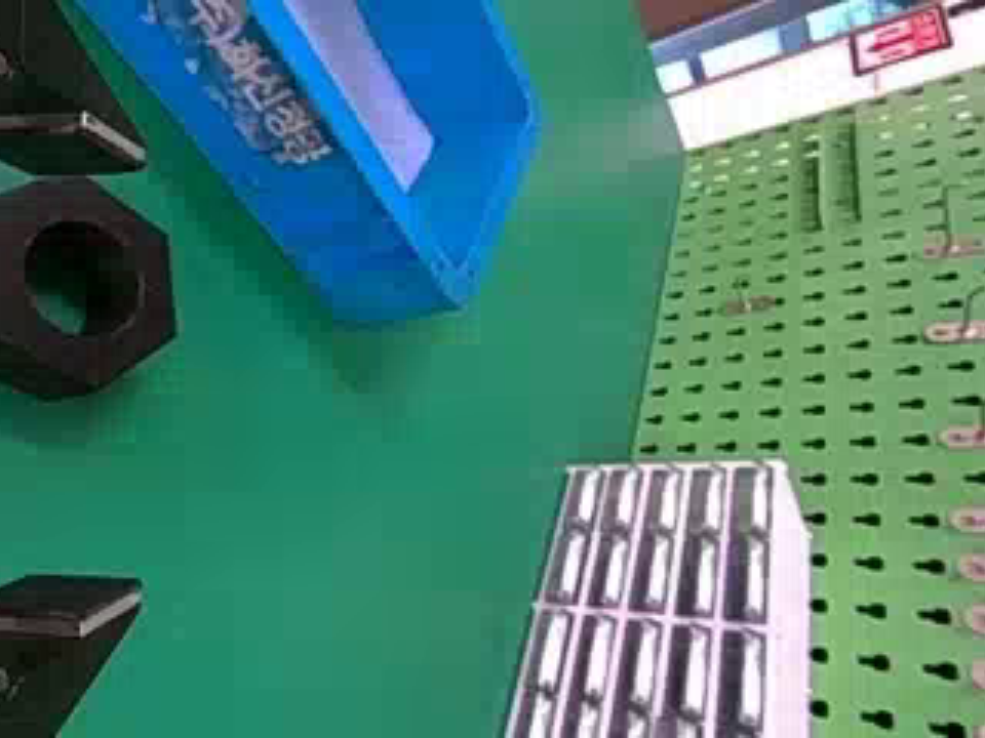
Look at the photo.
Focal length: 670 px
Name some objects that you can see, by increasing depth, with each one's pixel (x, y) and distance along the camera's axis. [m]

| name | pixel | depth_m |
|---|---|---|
| blue plastic bin | [272, 106] | 0.362 |
| metal pegboard hook | [949, 244] | 0.869 |
| metal pegboard hook | [743, 302] | 0.987 |
| red sign | [915, 47] | 1.350 |

